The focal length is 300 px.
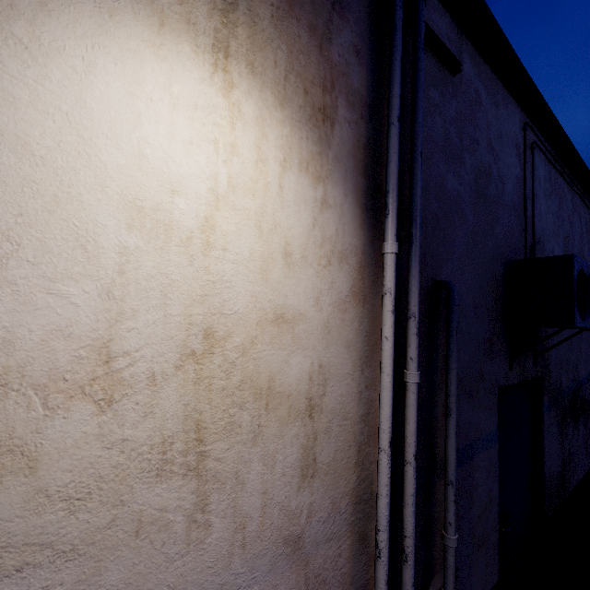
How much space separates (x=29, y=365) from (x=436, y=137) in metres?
2.25

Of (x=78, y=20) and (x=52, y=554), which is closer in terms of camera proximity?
(x=52, y=554)

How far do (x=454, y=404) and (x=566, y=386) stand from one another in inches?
120

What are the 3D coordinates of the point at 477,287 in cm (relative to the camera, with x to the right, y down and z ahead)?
(133, -6, 215)

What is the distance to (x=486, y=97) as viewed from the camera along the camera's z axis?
7.77 feet

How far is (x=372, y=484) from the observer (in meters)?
1.41

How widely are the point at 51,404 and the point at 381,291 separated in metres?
1.32

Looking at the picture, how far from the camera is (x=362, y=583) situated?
4.41 feet

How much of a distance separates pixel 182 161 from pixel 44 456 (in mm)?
869

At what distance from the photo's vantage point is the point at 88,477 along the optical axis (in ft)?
2.48

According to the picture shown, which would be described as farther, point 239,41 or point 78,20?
point 239,41

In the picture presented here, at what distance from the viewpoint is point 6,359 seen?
674 mm

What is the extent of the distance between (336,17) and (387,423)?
1.86 meters

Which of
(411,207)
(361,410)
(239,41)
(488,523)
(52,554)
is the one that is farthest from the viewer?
(488,523)

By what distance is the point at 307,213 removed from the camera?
1219mm

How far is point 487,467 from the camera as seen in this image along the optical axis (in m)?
2.16

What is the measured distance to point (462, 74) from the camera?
2123 millimetres

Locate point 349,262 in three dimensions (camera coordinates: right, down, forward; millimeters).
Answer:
(253, -151, 1361)

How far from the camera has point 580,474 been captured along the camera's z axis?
3.79 metres

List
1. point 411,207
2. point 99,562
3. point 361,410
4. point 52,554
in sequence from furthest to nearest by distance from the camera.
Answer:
1. point 411,207
2. point 361,410
3. point 99,562
4. point 52,554

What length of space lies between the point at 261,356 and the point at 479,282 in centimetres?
189

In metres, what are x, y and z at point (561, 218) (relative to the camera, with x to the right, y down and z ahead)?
(3.30, -0.94, 3.65)

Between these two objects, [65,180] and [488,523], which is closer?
[65,180]
